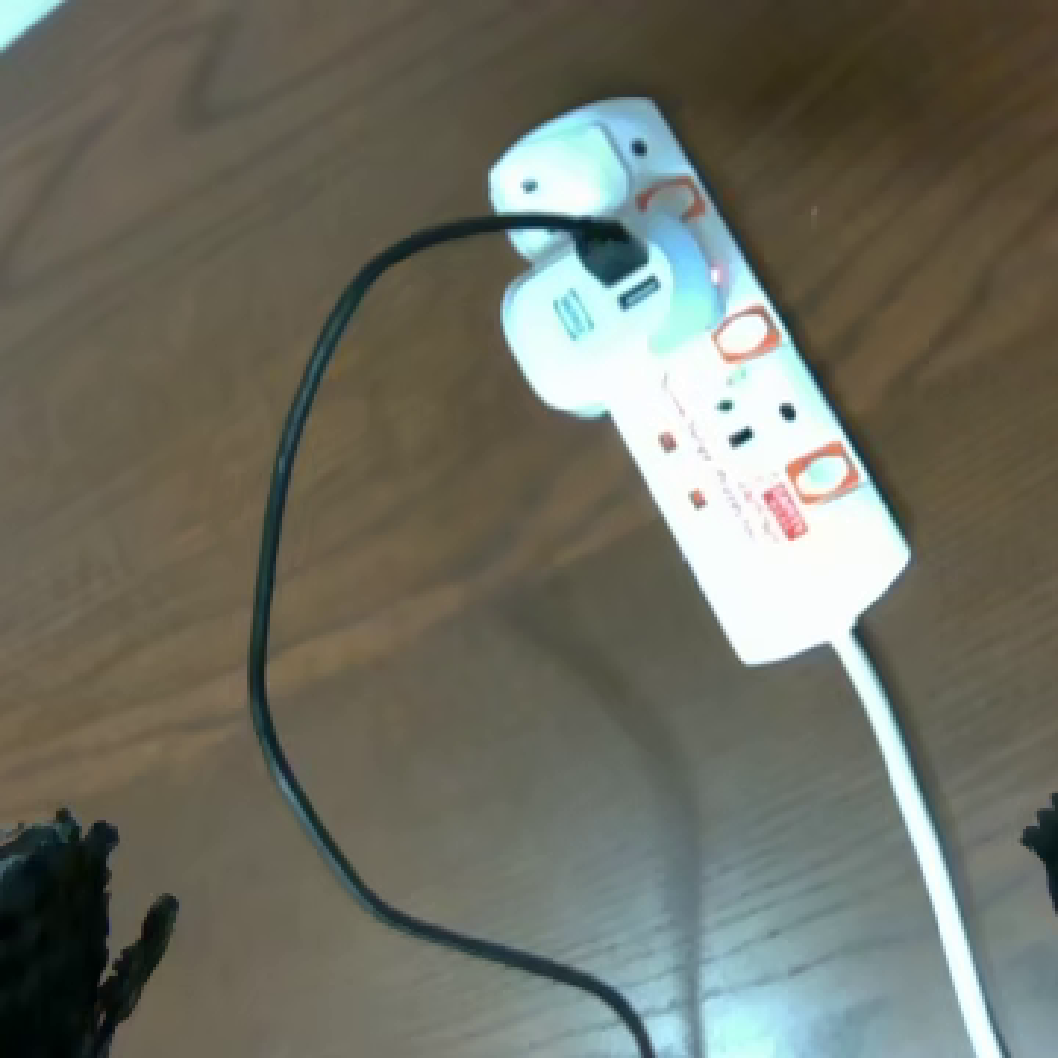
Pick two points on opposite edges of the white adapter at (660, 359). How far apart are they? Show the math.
Real size ≈ 20.5 cm
Endpoints: (530, 132), (822, 642)
Apparent size = sqrt((822 - 530)^2 + (642 - 132)^2) = 588 px
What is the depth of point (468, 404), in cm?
37.6
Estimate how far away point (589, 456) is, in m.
0.360
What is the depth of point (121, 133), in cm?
43.7
